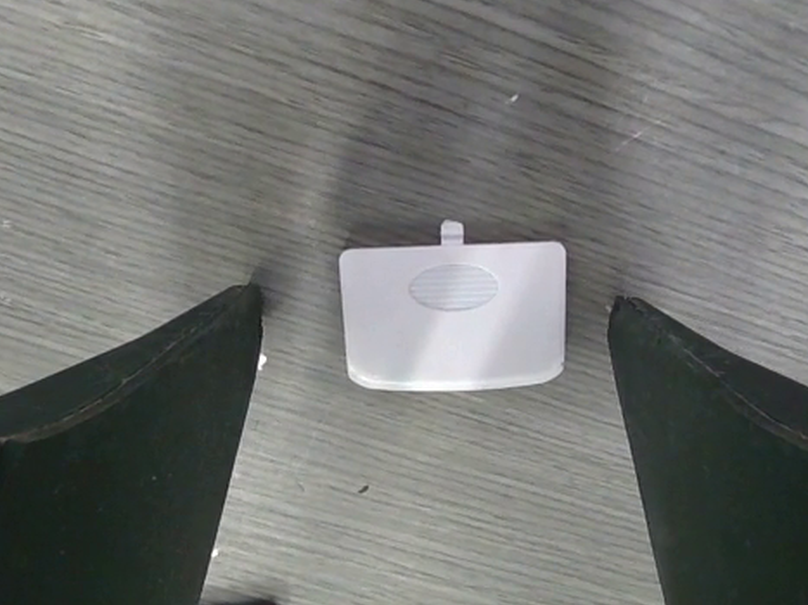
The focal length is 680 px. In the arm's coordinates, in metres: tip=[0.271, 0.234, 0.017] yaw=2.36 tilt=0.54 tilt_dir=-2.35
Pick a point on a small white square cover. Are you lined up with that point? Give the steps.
Small white square cover: pixel (452, 315)
Spot straight below the gripper: (433, 304)
Offset right in the picture ≈ 0.004 m
Offset up in the picture ≈ -0.003 m
Picture right, in the arm's axes = (cos(yaw), sin(yaw)) = (cos(2.36), sin(2.36)) = (-0.710, 0.704)
Picture up, in the arm's axes = (-sin(yaw), cos(yaw)) = (-0.704, -0.710)
Move = offset right × picture right + offset up × picture up = 0.004 × (-0.710, 0.704) + (-0.003) × (-0.704, -0.710) = (-0.001, 0.005) m
New position = tip + move = (0.271, 0.234) + (-0.001, 0.005) = (0.270, 0.239) m
Length of the move = √((-0.001)² + 0.005²) = 0.005 m
Lined up (within 0.02 m)? 0.005 < 0.02, so yes
